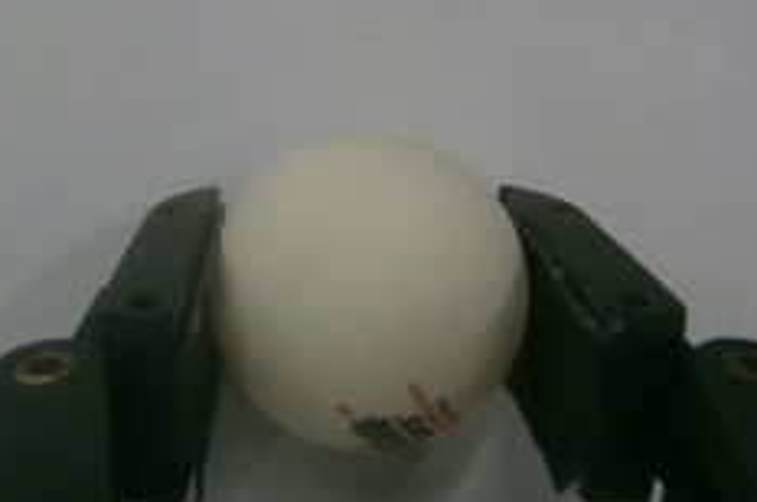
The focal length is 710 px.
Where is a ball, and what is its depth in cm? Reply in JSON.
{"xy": [370, 278], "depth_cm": 6.5}
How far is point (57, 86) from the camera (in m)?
0.130
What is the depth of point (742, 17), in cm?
15.4
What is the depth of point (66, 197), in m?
0.119
